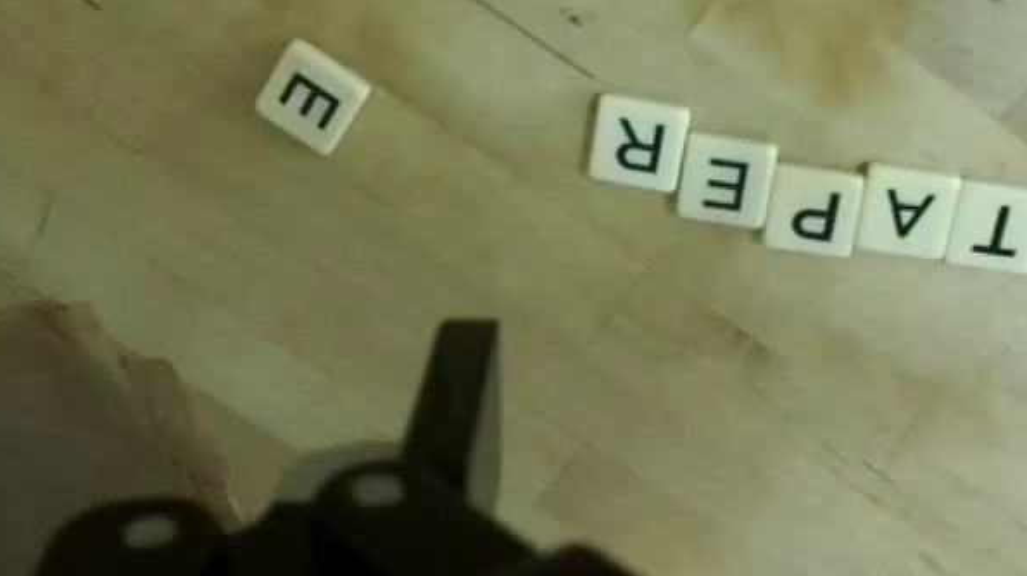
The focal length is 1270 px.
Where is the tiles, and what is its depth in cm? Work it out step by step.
Position in the image: (812, 212)
Endpoints: (768, 203), (857, 217)
Span in pixels = √((857 − 768)² + (217 − 203)²) = 90 px
True span ≈ 1.9 cm
Distance = focal length × true span ÷ span in pixels = 1270 × 1.9 ÷ 90 = 26.8 cm
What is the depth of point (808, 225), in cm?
26.6
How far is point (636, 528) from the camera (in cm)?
30.7
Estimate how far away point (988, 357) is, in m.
0.277
